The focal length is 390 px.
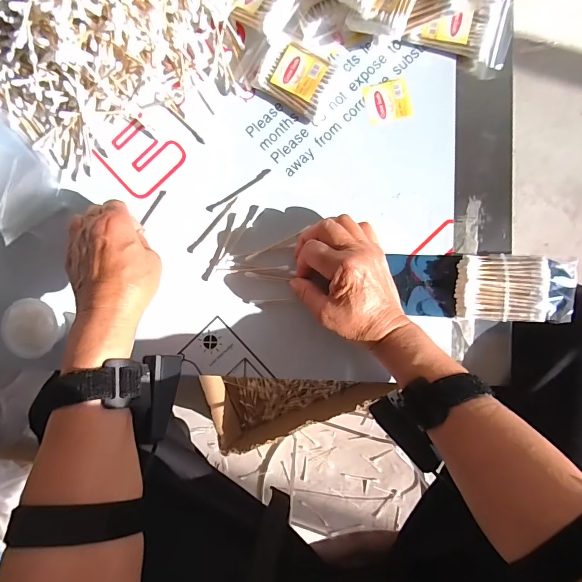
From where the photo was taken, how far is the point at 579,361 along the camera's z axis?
343 millimetres

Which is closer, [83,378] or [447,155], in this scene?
[83,378]

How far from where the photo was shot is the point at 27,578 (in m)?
0.21

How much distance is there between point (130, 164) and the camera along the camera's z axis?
393 millimetres

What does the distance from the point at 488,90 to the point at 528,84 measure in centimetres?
64.0

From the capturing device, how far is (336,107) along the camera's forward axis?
38.8 cm

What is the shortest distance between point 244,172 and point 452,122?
21.3 cm

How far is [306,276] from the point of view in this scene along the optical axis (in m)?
0.37

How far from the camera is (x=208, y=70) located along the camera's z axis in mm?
387

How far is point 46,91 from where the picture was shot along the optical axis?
1.209ft

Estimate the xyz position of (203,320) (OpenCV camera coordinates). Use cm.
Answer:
(-8.8, 3.0, 38.7)

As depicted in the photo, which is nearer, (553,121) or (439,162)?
(439,162)

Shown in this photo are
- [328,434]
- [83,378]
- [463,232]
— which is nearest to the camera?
[83,378]

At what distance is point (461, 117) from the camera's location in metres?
0.38

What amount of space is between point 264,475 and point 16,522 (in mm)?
641

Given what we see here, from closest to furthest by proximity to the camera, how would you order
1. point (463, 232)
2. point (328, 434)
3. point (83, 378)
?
point (83, 378)
point (463, 232)
point (328, 434)

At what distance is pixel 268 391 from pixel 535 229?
2.225 feet

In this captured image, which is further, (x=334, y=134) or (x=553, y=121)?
(x=553, y=121)

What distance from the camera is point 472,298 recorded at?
369mm

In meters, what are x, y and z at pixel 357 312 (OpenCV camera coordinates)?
(0.056, 0.018, 0.327)

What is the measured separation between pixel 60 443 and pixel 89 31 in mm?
338

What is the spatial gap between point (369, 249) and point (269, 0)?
25.6 cm

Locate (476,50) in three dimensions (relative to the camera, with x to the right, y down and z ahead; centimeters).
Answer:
(17.8, -23.2, 37.2)
